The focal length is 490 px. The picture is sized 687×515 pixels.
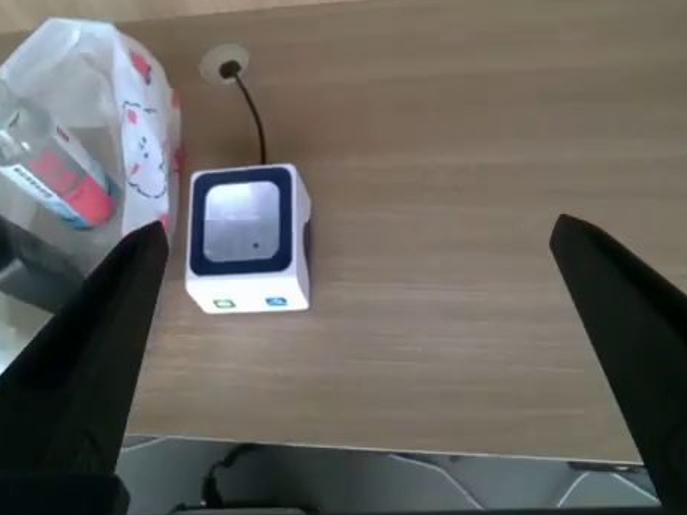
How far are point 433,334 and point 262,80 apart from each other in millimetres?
334

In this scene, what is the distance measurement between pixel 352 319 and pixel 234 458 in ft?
2.598

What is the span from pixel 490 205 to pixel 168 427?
1.102ft

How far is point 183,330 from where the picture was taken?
1.401 feet

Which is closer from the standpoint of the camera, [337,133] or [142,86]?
[142,86]

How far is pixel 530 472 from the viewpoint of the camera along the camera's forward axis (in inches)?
39.43

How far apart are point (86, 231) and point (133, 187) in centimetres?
12.1

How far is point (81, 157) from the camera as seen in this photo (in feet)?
1.257

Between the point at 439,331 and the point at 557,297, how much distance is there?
100 mm

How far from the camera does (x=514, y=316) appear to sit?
0.402 metres

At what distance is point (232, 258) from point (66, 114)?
9.47 inches

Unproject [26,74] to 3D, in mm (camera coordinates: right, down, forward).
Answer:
(-260, -151, 386)

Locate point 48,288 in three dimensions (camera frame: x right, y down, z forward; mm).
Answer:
(-250, 26, 399)

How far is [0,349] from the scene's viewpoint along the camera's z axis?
33.7 centimetres

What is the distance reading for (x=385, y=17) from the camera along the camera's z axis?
55.3 centimetres

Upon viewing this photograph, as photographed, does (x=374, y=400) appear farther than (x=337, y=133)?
No

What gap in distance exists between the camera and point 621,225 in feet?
1.391

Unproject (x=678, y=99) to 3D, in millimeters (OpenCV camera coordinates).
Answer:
(311, -147, 467)

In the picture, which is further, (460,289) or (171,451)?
(171,451)

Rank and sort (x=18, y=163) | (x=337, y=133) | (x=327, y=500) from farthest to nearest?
(x=327, y=500) > (x=337, y=133) > (x=18, y=163)

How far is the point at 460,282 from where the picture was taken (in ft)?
1.373

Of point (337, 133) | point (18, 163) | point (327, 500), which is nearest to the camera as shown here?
point (18, 163)

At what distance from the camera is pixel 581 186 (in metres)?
0.443
